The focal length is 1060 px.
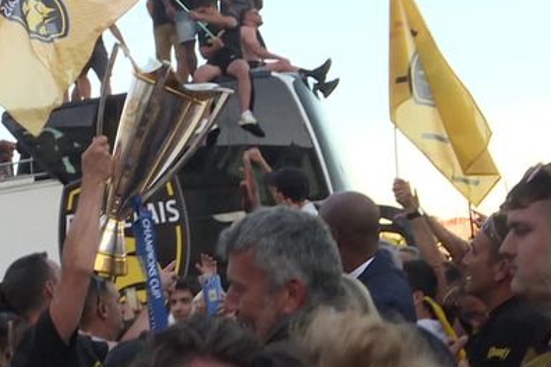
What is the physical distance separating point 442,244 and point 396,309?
89.9 inches

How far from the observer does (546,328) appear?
279cm

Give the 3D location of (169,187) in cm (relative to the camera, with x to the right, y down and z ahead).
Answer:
(-96, 4, 958)

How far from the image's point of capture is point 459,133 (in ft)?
24.8

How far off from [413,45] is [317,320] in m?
6.48

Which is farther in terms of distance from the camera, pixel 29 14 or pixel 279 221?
pixel 29 14

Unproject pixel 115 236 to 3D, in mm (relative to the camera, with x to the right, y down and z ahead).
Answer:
(-627, 207, 4143)

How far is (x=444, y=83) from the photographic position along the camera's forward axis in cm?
780

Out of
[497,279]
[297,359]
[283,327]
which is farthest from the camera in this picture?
[497,279]

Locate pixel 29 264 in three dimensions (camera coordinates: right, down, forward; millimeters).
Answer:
(-1057, 349, 4573)

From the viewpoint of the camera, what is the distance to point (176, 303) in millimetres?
6793

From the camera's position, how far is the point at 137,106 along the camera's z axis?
13.5ft

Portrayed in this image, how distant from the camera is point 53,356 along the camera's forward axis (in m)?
2.64

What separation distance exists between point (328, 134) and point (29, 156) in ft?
10.6

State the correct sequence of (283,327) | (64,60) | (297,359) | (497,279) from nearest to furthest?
(297,359) → (283,327) → (497,279) → (64,60)

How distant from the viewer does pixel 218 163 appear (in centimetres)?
964

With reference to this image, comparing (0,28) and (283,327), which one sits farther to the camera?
(0,28)

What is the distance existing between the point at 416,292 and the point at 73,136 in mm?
5242

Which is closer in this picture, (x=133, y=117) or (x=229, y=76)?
(x=133, y=117)

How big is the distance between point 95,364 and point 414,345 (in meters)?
1.75

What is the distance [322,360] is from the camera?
69.1 inches

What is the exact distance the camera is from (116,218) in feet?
13.5

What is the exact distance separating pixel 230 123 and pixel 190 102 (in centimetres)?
528
